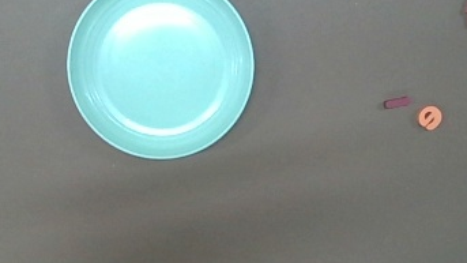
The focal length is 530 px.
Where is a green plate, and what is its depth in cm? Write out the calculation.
Position in the image: (161, 51)
Edge pixels: (95, 130), (225, 0)
Size in pixels = √((225 − 95)² + (130 − 0)²) = 184 px
Physical size ≈ 19.5 cm
Distance from the camera = focal length × physical size ÷ size in pixels = 530 × 19.5 ÷ 184 = 56.2 cm
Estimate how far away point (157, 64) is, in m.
0.577
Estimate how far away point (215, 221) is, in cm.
60.9
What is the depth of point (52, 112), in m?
0.590
